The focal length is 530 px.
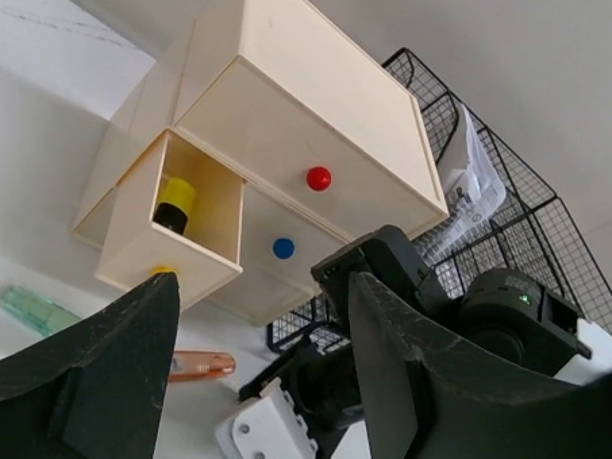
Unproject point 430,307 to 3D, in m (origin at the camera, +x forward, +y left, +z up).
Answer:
(0.339, -0.078, -0.049)

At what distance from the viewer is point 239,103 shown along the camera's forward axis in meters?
0.361

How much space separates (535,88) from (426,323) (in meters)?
0.784

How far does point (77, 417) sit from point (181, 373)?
0.397m

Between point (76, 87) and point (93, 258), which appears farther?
point (76, 87)

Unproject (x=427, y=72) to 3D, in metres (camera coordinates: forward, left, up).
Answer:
(0.747, -0.170, 0.221)

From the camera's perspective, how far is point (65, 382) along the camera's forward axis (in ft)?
0.244

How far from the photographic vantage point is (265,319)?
0.567 meters

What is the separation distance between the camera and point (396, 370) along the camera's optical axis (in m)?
0.088

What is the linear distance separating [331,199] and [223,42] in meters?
0.149

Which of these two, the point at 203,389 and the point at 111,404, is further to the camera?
the point at 203,389

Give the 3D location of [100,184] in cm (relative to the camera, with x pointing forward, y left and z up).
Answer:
(45.0, 17.9, 3.9)

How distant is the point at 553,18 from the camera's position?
0.707 meters

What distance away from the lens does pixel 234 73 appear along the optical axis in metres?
0.342

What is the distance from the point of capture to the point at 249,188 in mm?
422

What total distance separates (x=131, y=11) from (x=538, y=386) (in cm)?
71.6

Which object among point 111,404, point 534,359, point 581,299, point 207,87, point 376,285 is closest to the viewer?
point 111,404

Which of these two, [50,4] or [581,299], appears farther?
[581,299]

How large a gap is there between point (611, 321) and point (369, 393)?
97.6 centimetres

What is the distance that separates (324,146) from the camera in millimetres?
393

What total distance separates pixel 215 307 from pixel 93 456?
46.4 centimetres

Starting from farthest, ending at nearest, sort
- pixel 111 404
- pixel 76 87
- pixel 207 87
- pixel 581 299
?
pixel 581 299, pixel 76 87, pixel 207 87, pixel 111 404

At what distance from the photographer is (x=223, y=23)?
1.279 ft
